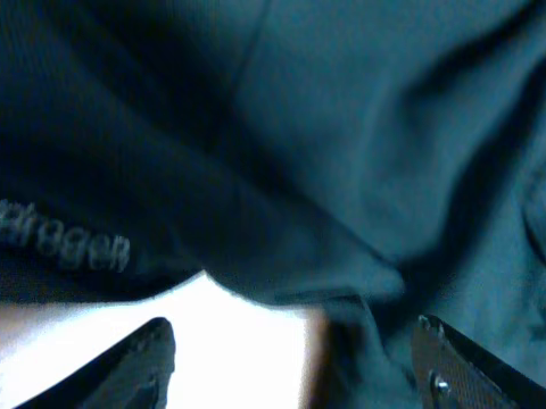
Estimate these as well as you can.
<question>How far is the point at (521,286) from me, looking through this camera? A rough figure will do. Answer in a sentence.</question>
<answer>From the viewpoint of this photo, the point at (521,286) is 8 inches away.</answer>
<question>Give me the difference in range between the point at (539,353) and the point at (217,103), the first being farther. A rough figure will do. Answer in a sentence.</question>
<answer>The camera's distance to the point at (539,353) is greater than its distance to the point at (217,103) by 4 inches.</answer>
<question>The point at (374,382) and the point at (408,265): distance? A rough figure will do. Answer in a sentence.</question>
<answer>The vector from the point at (374,382) to the point at (408,265) has a length of 2 inches.</answer>
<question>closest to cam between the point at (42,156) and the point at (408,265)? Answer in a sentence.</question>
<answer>Weighing the point at (42,156) against the point at (408,265) for camera distance, the nearer is the point at (42,156).</answer>
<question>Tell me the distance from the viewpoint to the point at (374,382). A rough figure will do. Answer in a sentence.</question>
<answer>In this image, the depth of the point at (374,382) is roughly 7 inches.</answer>
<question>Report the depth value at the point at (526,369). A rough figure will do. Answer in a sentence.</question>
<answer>As far as I can tell, the point at (526,369) is 9 inches from the camera.</answer>
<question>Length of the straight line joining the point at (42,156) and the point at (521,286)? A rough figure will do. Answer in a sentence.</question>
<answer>From the point at (42,156) to the point at (521,286) it is 10 inches.</answer>
